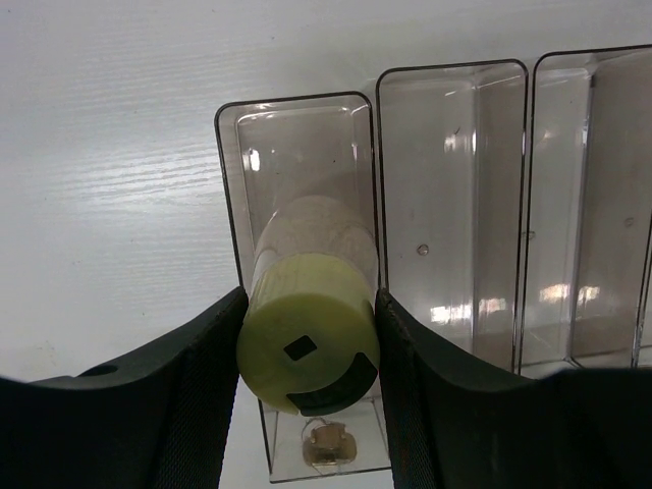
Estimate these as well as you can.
**distance from camera to the spot at pixel (324, 195) (inches)? Digits only.**
10.6

**the spot at pixel (426, 315) further than 20 inches from cam**
No.

**From where this photo was taken, how far away is the spot at pixel (601, 211) (inches)? Digits only.**
11.4

**Which one is deeper in the image, the spot at pixel (434, 349) or the spot at pixel (503, 38)?**
spot at pixel (503, 38)

**The spot at pixel (192, 280) — depth (inches)? Digits only.**
10.9

**Checking: how far is the spot at pixel (392, 61) from my camera right now (inches)? Digits only.**
9.8

**The spot at pixel (192, 280) to the spot at pixel (392, 61), how far (inches)? Digits only.**
7.7

